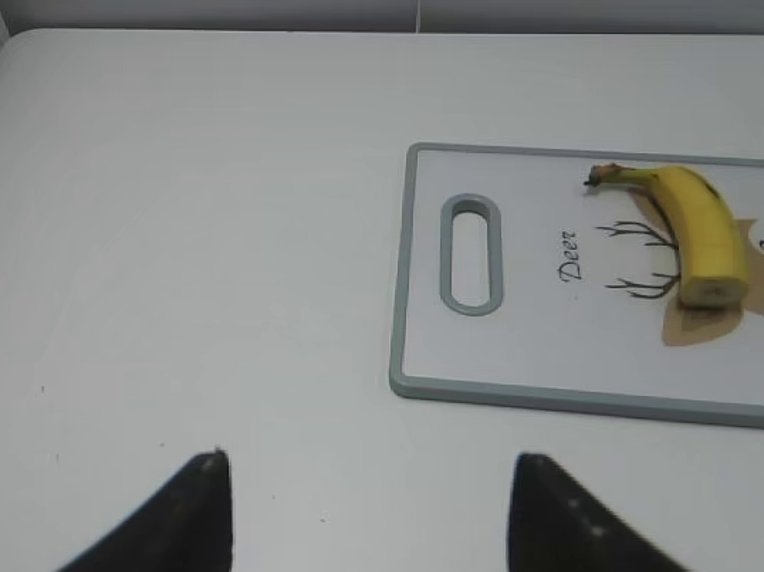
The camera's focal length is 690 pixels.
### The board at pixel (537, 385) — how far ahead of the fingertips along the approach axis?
260 millimeters

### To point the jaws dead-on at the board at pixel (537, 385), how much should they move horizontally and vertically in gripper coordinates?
right: 99 millimeters / down: 102 millimeters

